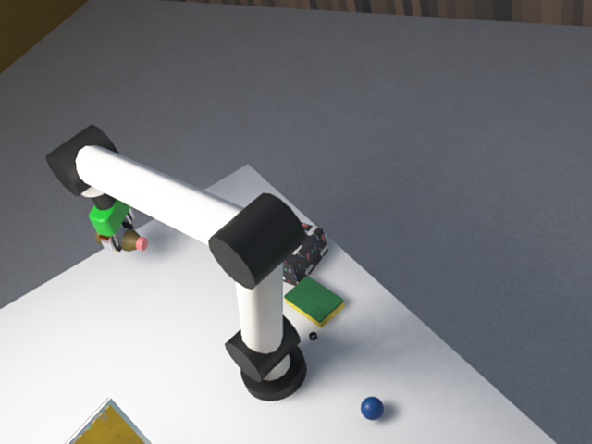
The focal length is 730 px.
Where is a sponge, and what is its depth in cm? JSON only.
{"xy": [314, 302], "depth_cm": 153.7}
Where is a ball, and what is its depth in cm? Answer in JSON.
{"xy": [372, 408], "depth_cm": 131.1}
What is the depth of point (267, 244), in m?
1.028
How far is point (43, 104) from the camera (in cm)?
397.4
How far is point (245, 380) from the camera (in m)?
1.420
